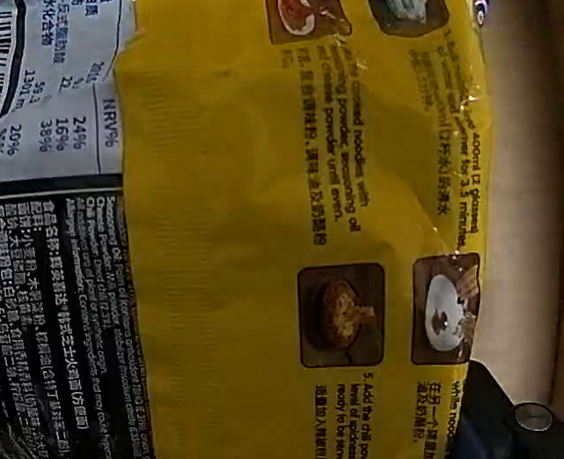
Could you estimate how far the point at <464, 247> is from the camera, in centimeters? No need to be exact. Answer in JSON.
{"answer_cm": 8}
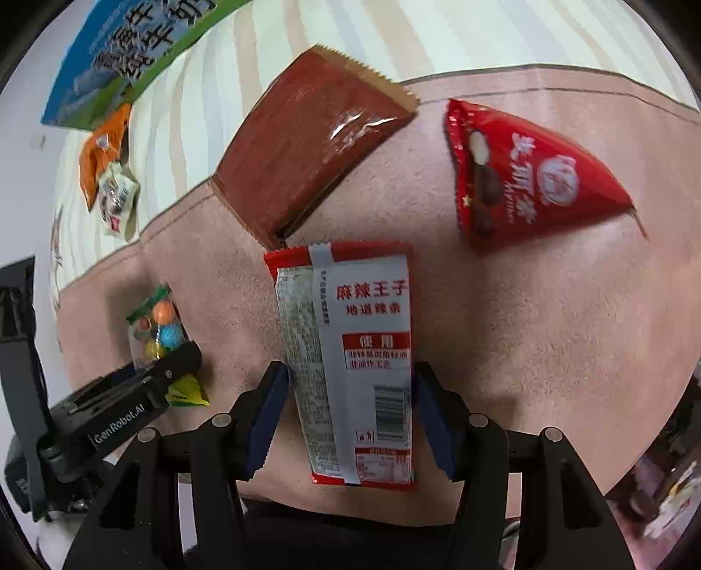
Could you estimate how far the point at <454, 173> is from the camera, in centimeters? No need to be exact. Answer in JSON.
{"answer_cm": 9}
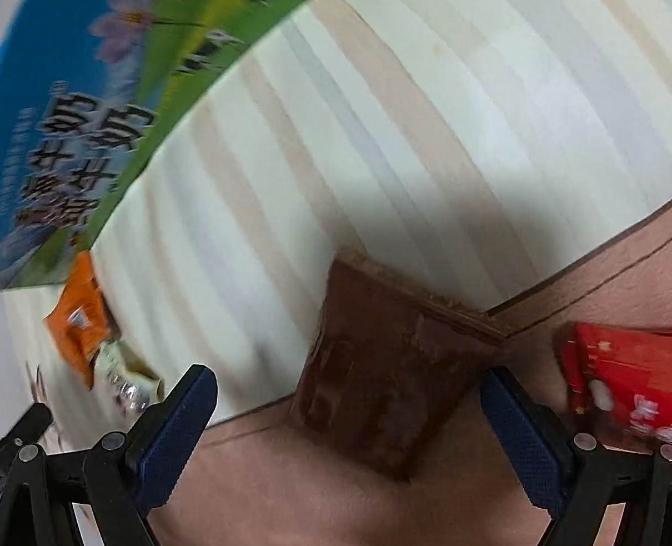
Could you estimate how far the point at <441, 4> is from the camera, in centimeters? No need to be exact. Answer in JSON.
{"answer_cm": 10}
